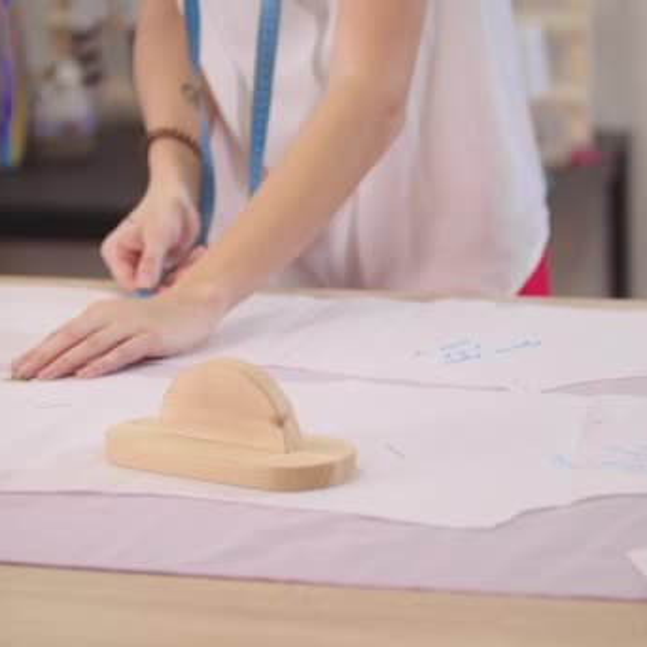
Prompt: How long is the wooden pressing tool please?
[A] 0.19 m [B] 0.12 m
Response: A

